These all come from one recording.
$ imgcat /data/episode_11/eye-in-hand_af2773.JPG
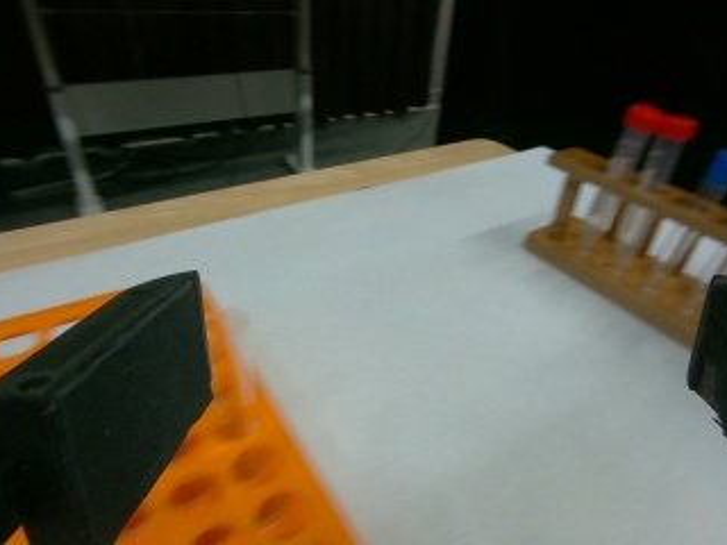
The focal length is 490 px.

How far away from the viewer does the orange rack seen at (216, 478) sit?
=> In this image, the depth of the orange rack seen at (216, 478) is roughly 0.181 m.
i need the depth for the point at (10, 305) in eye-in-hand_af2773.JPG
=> The z-distance from the camera to the point at (10, 305) in eye-in-hand_af2773.JPG is 0.326 m.
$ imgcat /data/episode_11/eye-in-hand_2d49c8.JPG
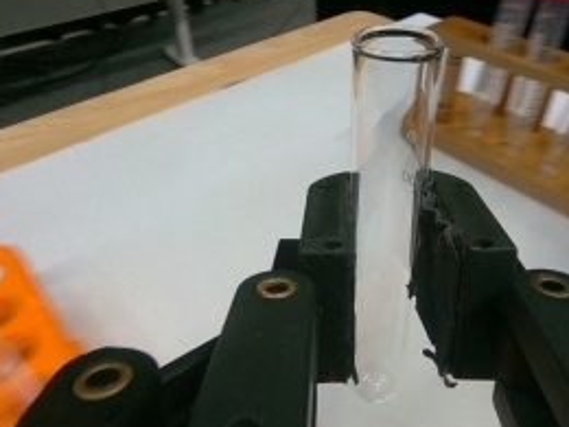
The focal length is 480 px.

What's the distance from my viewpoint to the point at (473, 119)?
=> The photo places the point at (473, 119) at a depth of 0.323 m.
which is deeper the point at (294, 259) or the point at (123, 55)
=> Of the point at (294, 259) and the point at (123, 55), the more remote from the camera is the point at (123, 55).
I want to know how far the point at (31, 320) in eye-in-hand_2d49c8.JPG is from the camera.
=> The camera sees the point at (31, 320) in eye-in-hand_2d49c8.JPG at a depth of 0.196 m.
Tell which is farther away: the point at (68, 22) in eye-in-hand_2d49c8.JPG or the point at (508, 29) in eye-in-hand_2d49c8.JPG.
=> Comparing the point at (508, 29) in eye-in-hand_2d49c8.JPG and the point at (68, 22) in eye-in-hand_2d49c8.JPG, the more distant object is the point at (68, 22) in eye-in-hand_2d49c8.JPG.
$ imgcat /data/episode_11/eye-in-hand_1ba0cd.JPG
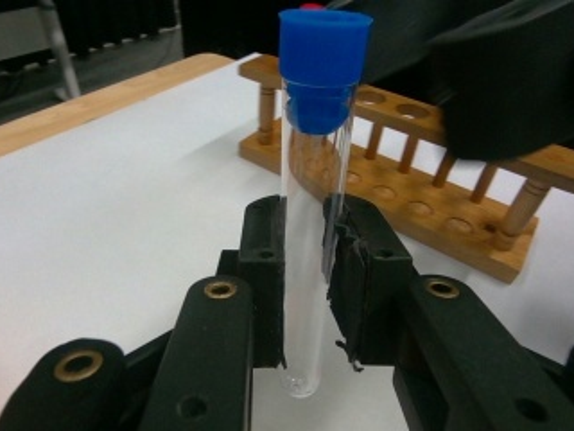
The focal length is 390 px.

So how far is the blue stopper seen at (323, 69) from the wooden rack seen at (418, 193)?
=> Measured point to point, the blue stopper seen at (323, 69) and the wooden rack seen at (418, 193) are 0.272 m apart.
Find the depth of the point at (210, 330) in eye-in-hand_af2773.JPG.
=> From where the picture was taken, the point at (210, 330) in eye-in-hand_af2773.JPG is about 0.247 m away.
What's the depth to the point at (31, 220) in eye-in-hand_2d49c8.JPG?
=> The distance from the camera to the point at (31, 220) in eye-in-hand_2d49c8.JPG is 0.309 m.
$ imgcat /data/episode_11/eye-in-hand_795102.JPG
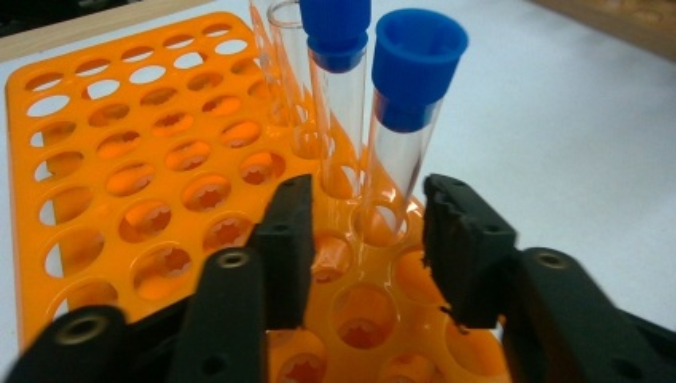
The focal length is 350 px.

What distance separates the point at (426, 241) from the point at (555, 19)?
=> A string stretched from the point at (426, 241) to the point at (555, 19) would measure 0.303 m.
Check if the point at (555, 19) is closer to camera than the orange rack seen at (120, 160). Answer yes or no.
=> No
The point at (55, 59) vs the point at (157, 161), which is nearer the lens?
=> Between the point at (55, 59) and the point at (157, 161), the one more in the foreground is the point at (157, 161).
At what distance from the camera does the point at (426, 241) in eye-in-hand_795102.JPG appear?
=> From the lens, the point at (426, 241) in eye-in-hand_795102.JPG is about 0.095 m away.
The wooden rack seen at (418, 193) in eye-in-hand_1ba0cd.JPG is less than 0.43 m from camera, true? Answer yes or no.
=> Yes
